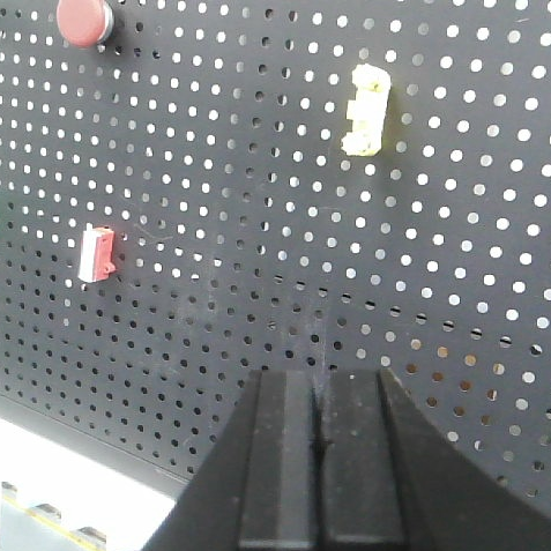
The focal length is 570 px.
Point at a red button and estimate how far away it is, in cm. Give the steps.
Location: (83, 20)
Opposite edges: (58, 23), (112, 23)
Size in pixels = 112 - 58 = 54 px
True size ~ 3.5 cm
Distance = focal length * true size / size in pixels = 570 * 3.5 / 54 = 36.9 cm
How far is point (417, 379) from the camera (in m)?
0.344
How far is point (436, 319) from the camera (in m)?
0.334
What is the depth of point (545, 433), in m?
0.321
